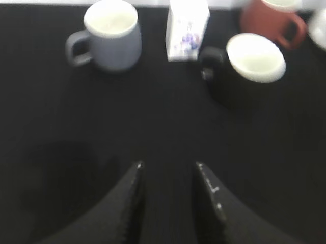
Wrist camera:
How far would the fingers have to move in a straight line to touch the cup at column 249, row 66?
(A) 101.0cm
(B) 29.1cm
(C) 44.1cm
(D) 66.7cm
(B) 29.1cm
